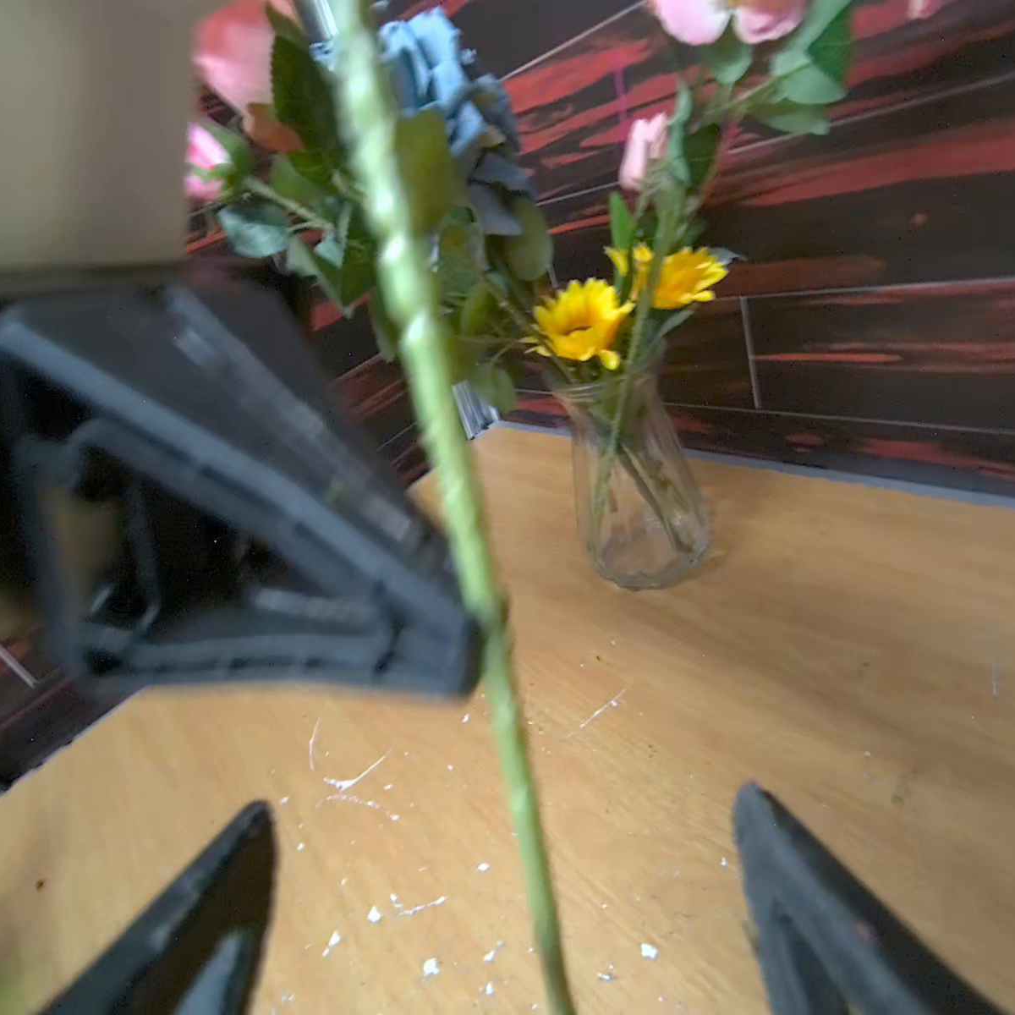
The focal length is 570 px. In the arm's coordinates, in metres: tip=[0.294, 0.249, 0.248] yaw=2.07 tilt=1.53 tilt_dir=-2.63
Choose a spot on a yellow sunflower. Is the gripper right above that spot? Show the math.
Yellow sunflower: pixel (583, 315)
Spot straight below the gripper: (498, 826)
Error right in the picture ~ 0.057 m
Error up in the picture ~ 0.346 m
Picture right, in the arm's axes = (cos(yaw), sin(yaw)) = (cos(2.07), sin(2.07)) = (-0.479, 0.878)
Picture up, in the arm's axes = (-sin(yaw), cos(yaw)) = (-0.878, -0.479)
Move = error right * picture right + error up * picture up = 0.057 * (-0.479, 0.878) + 0.346 * (-0.878, -0.479) = (-0.331, -0.116) m
Target = tip + move = (0.294, 0.249) + (-0.331, -0.116) = (-0.037, 0.133) m
Distance to move = sqrt((-0.331)**2 + (-0.116)**2) = 0.351 m
Lined up (within 0.02 m)? 0.351 >= 0.02, so no
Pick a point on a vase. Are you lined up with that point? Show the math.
Vase: pixel (639, 502)
Spot straight below the gripper: (498, 826)
Error right in the picture ~ 0.066 m
Error up in the picture ~ 0.331 m
Picture right, in the arm's axes = (cos(yaw), sin(yaw)) = (cos(2.07), sin(2.07)) = (-0.479, 0.878)
Picture up, in the arm's axes = (-sin(yaw), cos(yaw)) = (-0.878, -0.479)
Move = error right * picture right + error up * picture up = 0.066 * (-0.479, 0.878) + 0.331 * (-0.878, -0.479) = (-0.322, -0.101) m
Target = tip + move = (0.294, 0.249) + (-0.322, -0.101) = (-0.028, 0.148) m
Distance to move = sqrt((-0.322)**2 + (-0.101)**2) = 0.337 m
Lined up (within 0.02 m)? 0.337 >= 0.02, so no
